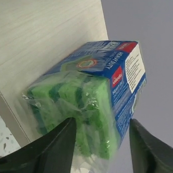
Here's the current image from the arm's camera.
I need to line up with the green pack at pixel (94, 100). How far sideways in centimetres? Left: 0.4 centimeters
